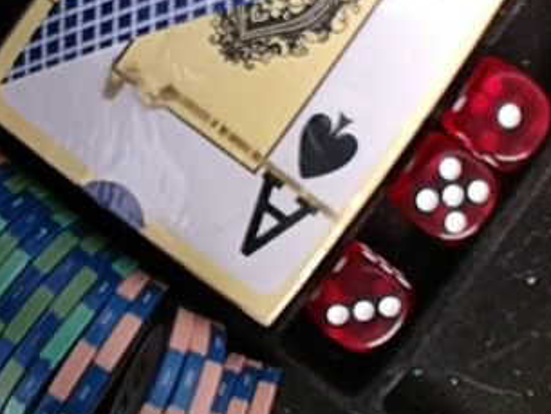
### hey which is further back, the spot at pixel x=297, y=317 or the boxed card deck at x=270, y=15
The spot at pixel x=297, y=317

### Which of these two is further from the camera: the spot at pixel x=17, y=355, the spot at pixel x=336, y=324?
The spot at pixel x=336, y=324

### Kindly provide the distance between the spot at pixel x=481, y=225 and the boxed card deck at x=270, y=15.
0.06m

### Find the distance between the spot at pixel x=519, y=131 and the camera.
0.11m

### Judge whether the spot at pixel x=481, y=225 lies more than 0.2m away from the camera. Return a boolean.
False

